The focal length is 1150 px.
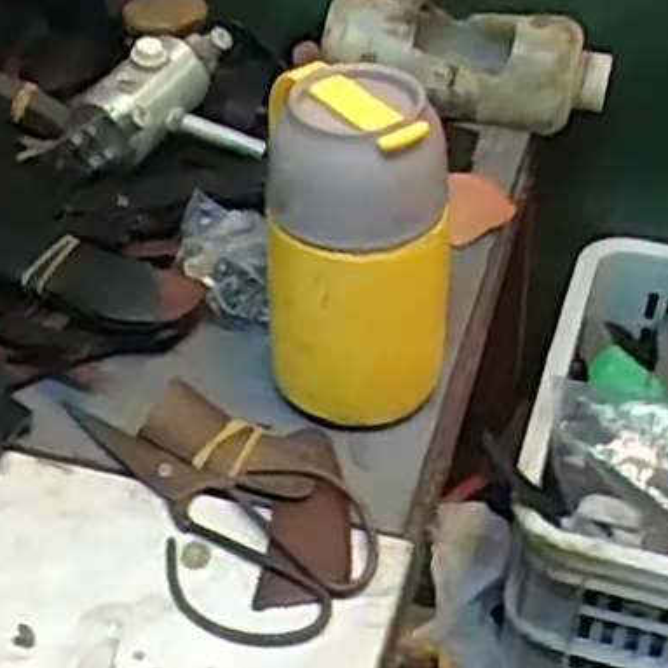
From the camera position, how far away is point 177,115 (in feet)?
2.60

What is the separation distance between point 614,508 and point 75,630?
39.9 centimetres

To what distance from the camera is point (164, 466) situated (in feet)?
2.04

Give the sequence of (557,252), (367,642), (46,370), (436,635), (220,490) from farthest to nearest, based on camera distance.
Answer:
(557,252), (436,635), (46,370), (220,490), (367,642)

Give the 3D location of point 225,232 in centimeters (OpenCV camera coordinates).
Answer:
(-6.9, -6.5, 73.4)

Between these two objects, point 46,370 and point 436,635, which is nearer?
point 46,370

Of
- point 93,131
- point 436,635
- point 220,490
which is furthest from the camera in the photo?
point 436,635

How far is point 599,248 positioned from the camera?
1025 mm

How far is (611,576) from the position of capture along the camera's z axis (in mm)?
788

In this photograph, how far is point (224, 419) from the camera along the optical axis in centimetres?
64.7

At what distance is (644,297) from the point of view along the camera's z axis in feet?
3.45

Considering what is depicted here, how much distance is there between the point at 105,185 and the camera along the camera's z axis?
2.546 feet

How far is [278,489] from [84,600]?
0.12m

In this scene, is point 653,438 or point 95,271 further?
point 653,438

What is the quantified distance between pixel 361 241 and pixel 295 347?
0.10m

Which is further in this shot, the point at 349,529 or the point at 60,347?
the point at 60,347

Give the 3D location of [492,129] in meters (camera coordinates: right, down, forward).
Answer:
(0.122, -0.158, 0.903)

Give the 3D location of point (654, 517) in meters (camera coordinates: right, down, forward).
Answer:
(0.218, 0.125, 0.802)

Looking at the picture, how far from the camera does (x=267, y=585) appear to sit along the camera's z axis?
1.871 feet

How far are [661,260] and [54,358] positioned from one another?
1.890ft

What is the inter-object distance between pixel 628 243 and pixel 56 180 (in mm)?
507

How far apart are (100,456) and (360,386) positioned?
0.15 meters

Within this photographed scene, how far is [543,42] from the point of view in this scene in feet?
2.92
